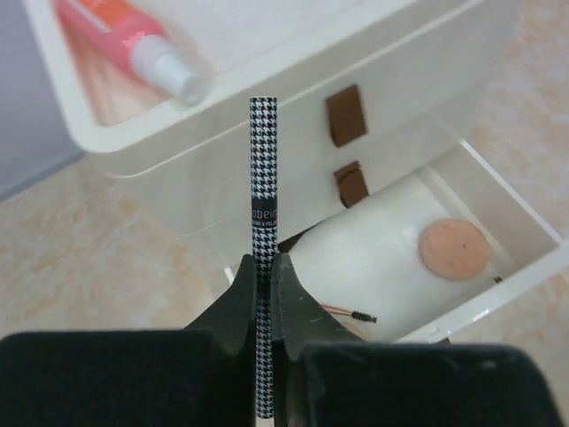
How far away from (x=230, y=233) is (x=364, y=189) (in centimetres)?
10.6

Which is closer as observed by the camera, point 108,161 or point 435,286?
point 108,161

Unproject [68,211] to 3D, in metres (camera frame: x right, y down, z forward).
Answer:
(-0.282, -0.003, 0.488)

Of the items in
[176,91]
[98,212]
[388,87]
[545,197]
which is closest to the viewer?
[176,91]

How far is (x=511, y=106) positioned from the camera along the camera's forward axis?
440 mm

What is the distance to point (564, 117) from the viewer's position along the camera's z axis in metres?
0.42

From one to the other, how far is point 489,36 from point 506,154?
8.46 inches

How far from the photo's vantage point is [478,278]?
362mm

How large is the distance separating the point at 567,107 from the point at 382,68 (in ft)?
1.09

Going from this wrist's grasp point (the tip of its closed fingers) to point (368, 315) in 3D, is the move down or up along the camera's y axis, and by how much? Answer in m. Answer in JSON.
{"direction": "down", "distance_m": 0.075}

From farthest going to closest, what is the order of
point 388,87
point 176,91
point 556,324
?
1. point 556,324
2. point 388,87
3. point 176,91

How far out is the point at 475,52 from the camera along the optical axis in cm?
24.3

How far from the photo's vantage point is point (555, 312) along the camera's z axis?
1.115 ft

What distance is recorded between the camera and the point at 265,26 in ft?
0.69

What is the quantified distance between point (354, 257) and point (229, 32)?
24.5cm

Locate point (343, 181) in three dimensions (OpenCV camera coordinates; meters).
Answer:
(0.042, -0.023, 0.281)

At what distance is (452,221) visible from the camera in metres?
0.37

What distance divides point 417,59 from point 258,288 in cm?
17.9

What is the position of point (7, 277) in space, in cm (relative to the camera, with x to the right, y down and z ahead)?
(-34.5, 7.9, 45.9)

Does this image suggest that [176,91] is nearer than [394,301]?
Yes

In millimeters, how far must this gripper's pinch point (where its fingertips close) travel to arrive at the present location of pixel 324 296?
234

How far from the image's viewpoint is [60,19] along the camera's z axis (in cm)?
21.5

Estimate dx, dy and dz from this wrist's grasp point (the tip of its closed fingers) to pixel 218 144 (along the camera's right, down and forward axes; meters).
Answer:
(-0.029, -0.056, 0.054)

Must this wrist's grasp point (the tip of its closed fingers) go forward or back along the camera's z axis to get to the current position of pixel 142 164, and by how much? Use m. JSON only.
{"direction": "forward", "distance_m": 0.043}

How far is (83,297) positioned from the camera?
0.43m

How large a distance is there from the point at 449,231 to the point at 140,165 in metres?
0.29

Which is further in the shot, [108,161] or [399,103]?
[399,103]
